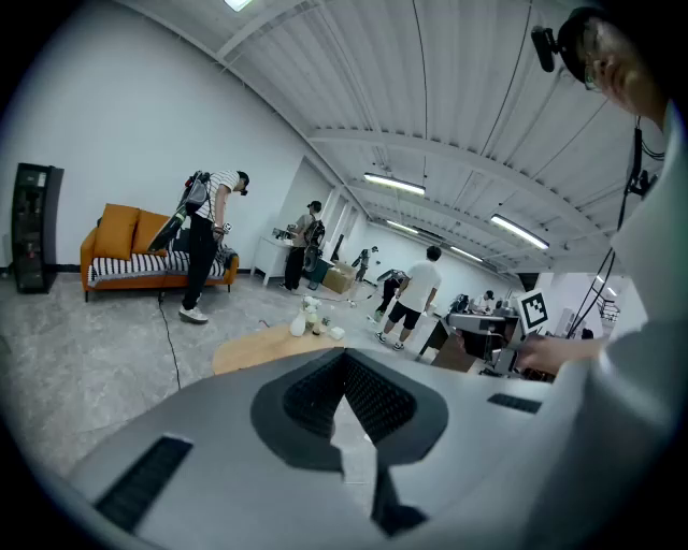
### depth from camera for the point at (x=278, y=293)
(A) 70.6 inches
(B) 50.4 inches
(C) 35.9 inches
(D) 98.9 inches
(D)

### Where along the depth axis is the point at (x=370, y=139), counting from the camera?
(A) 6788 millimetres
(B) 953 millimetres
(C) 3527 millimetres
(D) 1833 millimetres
(D)

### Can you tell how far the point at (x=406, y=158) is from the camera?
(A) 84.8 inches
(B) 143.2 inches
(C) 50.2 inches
(A)

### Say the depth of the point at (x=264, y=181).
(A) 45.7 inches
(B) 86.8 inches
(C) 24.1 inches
(B)

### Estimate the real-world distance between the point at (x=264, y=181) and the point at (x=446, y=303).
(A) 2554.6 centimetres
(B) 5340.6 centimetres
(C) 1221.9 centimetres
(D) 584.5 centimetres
(D)

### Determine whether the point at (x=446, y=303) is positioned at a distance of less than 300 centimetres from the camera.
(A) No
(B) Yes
(A)

